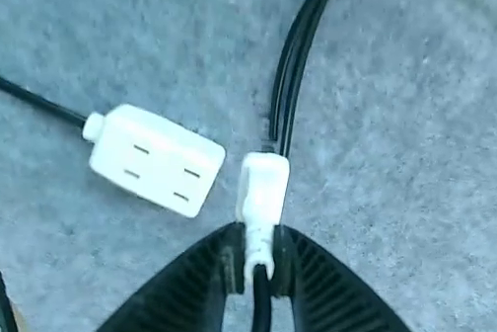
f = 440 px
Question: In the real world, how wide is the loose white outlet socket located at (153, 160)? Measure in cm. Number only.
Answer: 3.4

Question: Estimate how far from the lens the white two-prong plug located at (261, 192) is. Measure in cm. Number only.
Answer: 13.8

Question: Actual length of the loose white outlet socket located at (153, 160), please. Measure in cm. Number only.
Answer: 5.8

